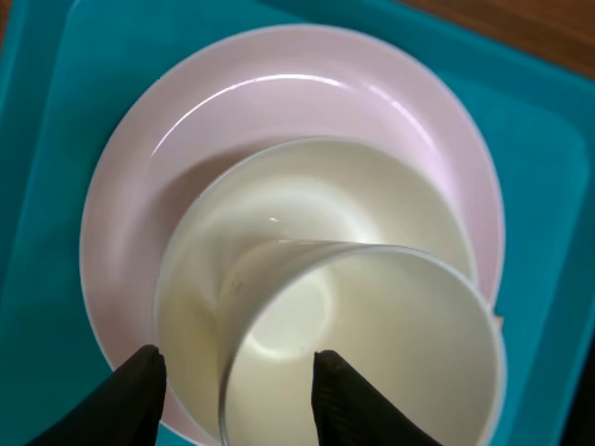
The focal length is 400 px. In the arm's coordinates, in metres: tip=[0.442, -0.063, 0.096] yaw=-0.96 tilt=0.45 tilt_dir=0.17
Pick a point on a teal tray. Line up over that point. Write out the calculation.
Teal tray: at (88, 48)
Spot straight below the gripper: (200, 290)
Offset right in the image ≈ -0.047 m
Offset up in the image ≈ 0.101 m
Image right, in the arm's axes = (cos(yaw), sin(yaw)) = (cos(-0.96), sin(-0.96)) = (0.574, -0.819)
Image up, in the arm's axes = (-sin(yaw), cos(yaw)) = (0.819, 0.574)
Move = offset right × image right + offset up × image up = -0.047 × (0.574, -0.819) + 0.101 × (0.819, 0.574) = (0.056, 0.096) m
Target = tip + move = (0.442, -0.063) + (0.056, 0.096) = (0.498, 0.033) m
Length of the move = √(0.056² + 0.096²) = 0.111 m
Lined up before moving (within 0.02 m)? 0.111 ≥ 0.02, so no
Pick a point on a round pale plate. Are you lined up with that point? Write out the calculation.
Round pale plate: at (286, 82)
Spot straight below the gripper: (200, 290)
Offset right in the image ≈ 0.035 m
Offset up in the image ≈ 0.089 m
Image right, in the arm's axes = (cos(yaw), sin(yaw)) = (cos(-0.96), sin(-0.96)) = (0.574, -0.819)
Image up, in the arm's axes = (-sin(yaw), cos(yaw)) = (0.819, 0.574)
Move = offset right × image right + offset up × image up = 0.035 × (0.574, -0.819) + 0.089 × (0.819, 0.574) = (0.093, 0.022) m
Target = tip + move = (0.442, -0.063) + (0.093, 0.022) = (0.535, -0.041) m
Length of the move = √(0.093² + 0.022²) = 0.096 m
Lined up (within 0.02 m)? 0.096 ≥ 0.02, so no
